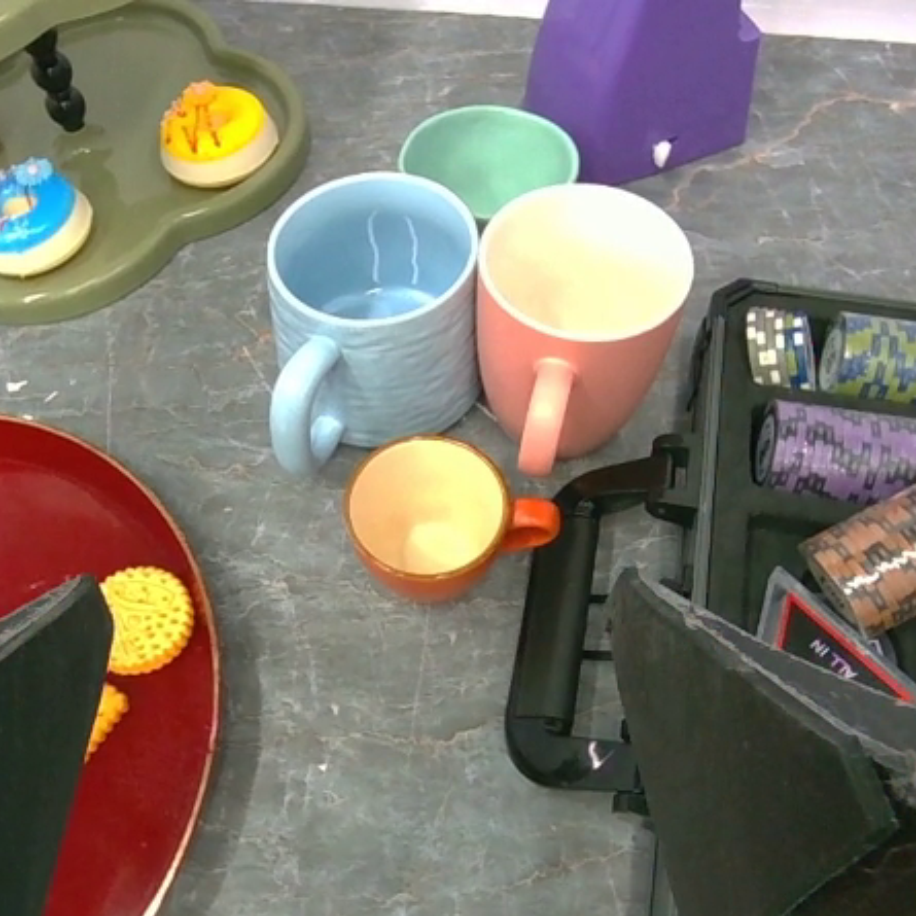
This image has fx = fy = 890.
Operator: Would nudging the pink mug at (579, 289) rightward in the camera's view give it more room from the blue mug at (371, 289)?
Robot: Yes.
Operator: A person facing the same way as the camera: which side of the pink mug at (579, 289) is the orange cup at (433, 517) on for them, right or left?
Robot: Left.
